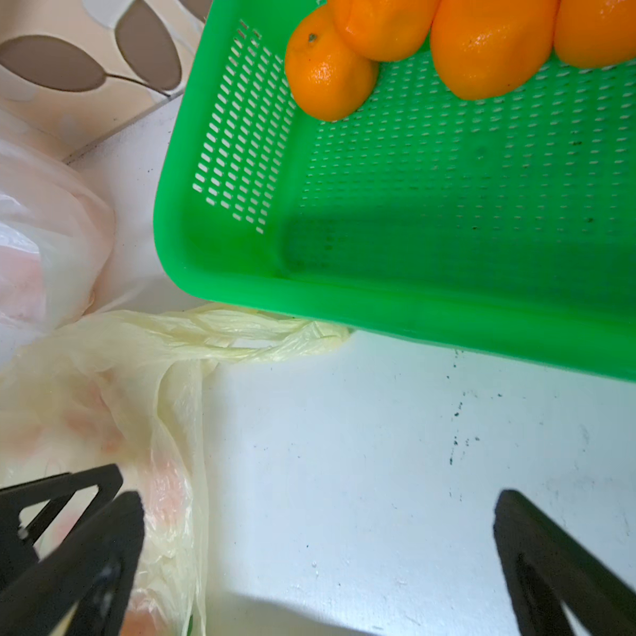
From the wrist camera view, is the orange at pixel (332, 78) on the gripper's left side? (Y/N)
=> N
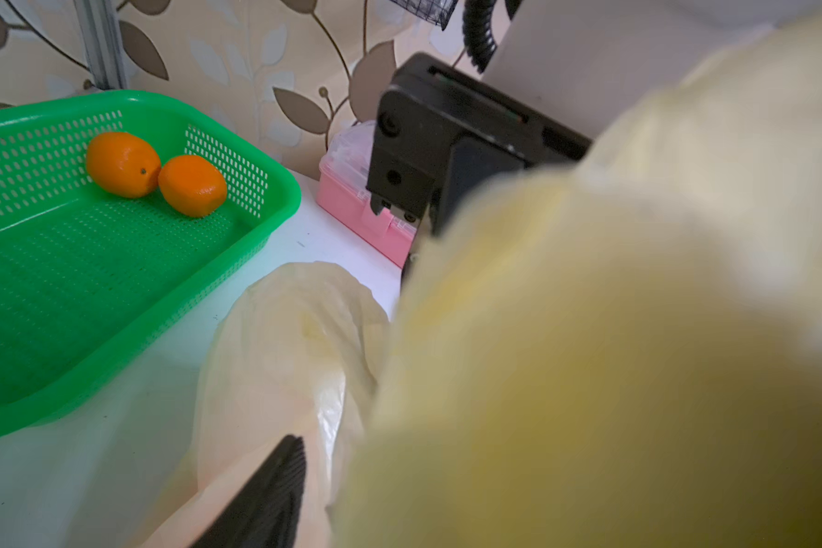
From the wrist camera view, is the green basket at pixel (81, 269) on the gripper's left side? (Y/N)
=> Y
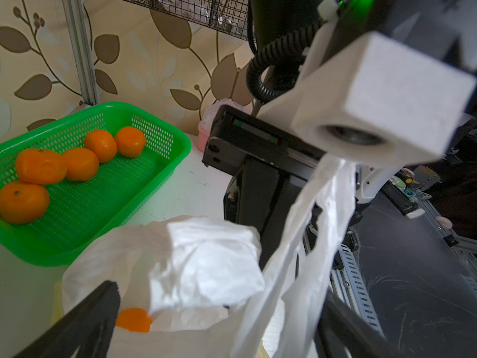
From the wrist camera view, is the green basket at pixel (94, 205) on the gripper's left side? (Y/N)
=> Y
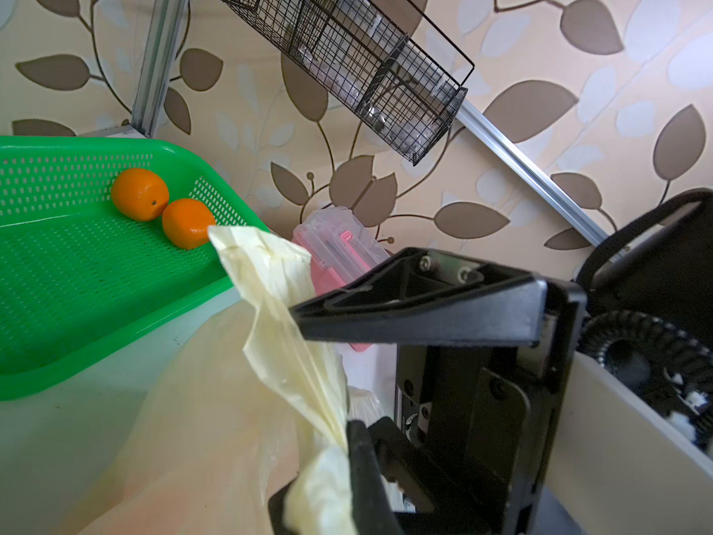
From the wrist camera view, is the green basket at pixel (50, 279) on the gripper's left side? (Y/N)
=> Y
